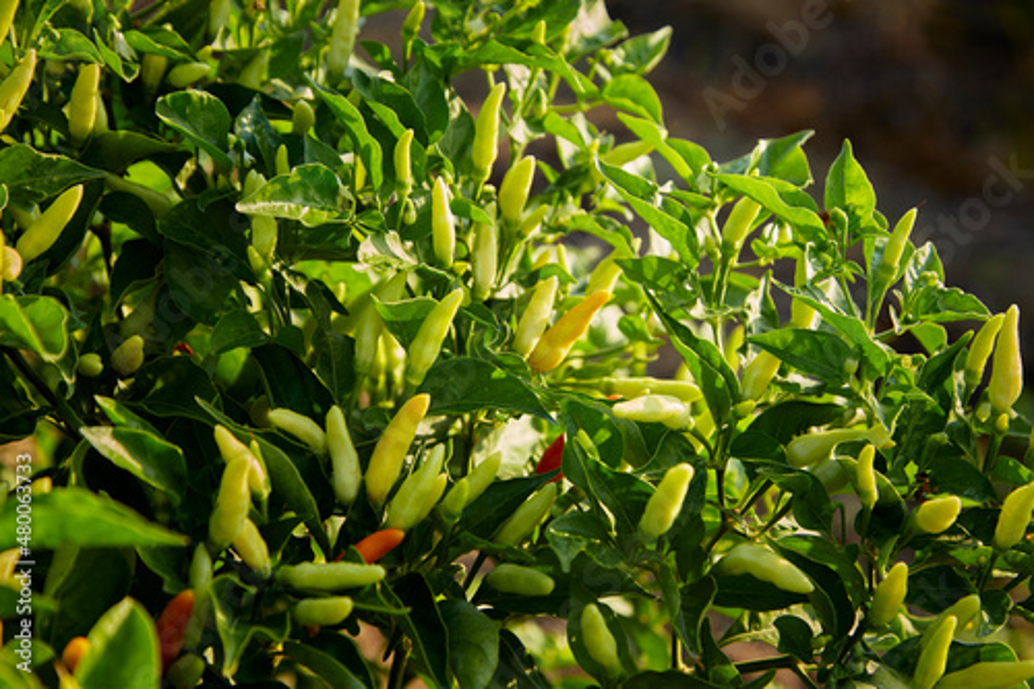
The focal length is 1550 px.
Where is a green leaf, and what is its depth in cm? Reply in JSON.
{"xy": [478, 390], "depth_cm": 56.3}
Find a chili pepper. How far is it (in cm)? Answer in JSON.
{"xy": [393, 447], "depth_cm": 55.7}
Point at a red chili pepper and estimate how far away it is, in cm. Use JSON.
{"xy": [174, 625], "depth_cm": 51.3}
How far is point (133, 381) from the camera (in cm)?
60.4
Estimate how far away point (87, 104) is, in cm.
60.8
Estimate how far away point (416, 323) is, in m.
0.579
